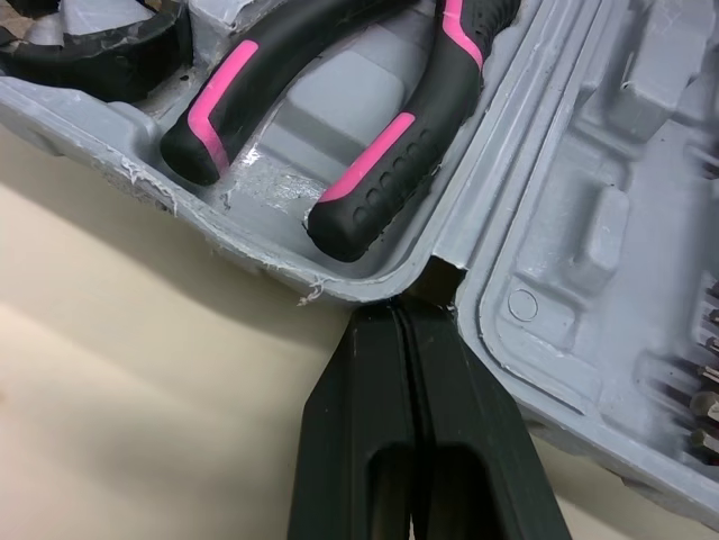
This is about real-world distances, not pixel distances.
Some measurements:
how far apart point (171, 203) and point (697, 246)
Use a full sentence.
Measured point to point, point (171, 203) and point (697, 246) are 12.8 cm apart.
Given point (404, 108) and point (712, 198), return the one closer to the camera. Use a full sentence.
In the depth comparison of point (404, 108) and point (712, 198), the closer one is point (404, 108).
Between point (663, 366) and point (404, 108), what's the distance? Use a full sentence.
The segment joining point (663, 366) and point (404, 108) has a length of 8.4 cm.
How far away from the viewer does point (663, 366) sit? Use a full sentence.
Seen from the camera, point (663, 366) lies at a depth of 10.1 cm.
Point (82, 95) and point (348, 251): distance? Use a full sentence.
From point (82, 95) to point (348, 251) it is 6.4 cm.
